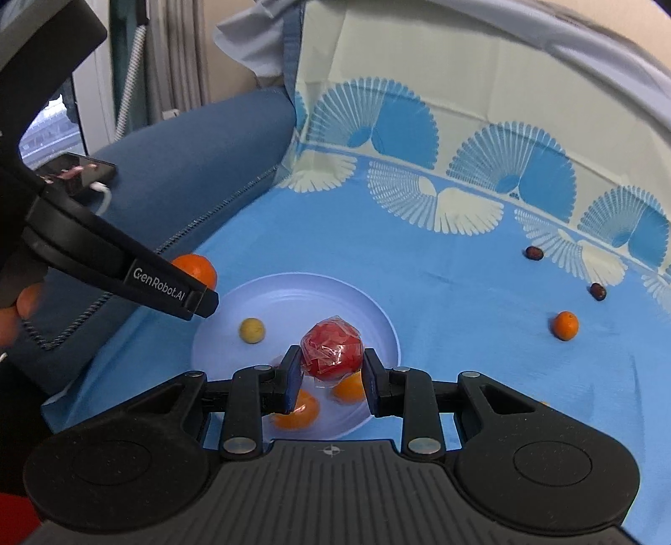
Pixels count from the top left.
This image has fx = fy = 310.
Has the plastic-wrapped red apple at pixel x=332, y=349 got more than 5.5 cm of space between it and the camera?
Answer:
yes
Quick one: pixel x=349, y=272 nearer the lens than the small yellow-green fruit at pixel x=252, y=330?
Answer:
no
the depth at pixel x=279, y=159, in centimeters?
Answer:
57.1 cm
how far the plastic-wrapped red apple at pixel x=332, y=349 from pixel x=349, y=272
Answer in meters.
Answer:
0.278 m
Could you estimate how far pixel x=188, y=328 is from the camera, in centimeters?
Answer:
31.7 cm
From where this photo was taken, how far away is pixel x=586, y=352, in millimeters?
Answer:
298 mm
